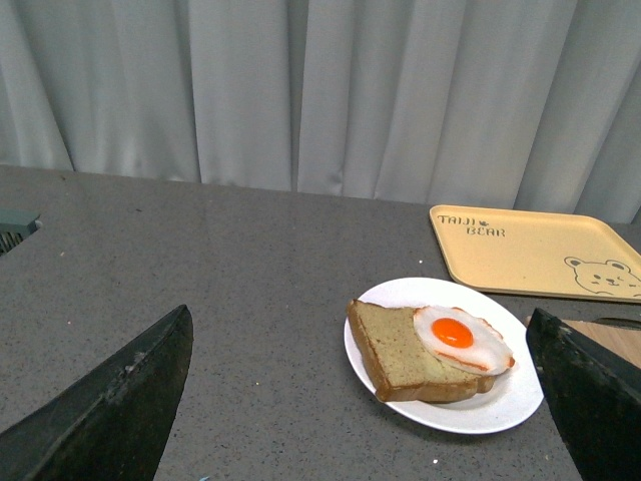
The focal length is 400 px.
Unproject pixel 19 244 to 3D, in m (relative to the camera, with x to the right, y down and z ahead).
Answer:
(-0.444, -0.003, 0.585)

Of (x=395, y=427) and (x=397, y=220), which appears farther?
(x=397, y=220)

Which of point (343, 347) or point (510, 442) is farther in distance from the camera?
point (343, 347)

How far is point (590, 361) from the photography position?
0.253 feet

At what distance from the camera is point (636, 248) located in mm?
659

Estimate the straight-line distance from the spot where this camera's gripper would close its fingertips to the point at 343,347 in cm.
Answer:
34.8

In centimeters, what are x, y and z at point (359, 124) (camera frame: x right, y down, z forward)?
(6.6, -20.6, 67.9)

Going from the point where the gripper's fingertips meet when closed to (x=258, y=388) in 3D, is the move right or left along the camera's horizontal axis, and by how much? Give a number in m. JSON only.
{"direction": "left", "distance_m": 0.068}

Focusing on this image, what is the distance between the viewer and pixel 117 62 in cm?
66.1

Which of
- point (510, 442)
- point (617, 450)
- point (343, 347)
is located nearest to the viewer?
point (617, 450)

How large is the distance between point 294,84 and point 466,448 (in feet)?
1.874

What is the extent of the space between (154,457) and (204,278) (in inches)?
18.16

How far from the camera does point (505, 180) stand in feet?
2.299

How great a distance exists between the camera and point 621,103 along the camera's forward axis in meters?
0.628

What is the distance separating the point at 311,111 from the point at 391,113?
0.433ft

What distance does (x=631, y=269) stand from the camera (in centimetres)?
60.2

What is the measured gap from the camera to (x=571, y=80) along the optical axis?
613 millimetres

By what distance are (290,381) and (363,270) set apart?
0.213 m

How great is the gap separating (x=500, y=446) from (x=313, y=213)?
44.7 cm

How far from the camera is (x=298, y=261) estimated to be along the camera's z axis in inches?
22.52

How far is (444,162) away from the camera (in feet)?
2.300

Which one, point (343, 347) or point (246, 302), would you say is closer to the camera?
point (343, 347)

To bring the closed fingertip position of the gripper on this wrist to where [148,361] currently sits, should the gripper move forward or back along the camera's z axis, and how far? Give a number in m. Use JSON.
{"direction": "back", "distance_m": 0.025}

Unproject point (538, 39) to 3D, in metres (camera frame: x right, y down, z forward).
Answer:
(0.317, -0.300, 0.575)

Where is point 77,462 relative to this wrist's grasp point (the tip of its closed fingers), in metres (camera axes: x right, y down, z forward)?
(-0.045, 0.011, -0.042)

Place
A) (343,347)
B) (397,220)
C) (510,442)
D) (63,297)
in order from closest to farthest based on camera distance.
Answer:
(510,442), (343,347), (63,297), (397,220)

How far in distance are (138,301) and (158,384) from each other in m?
0.447
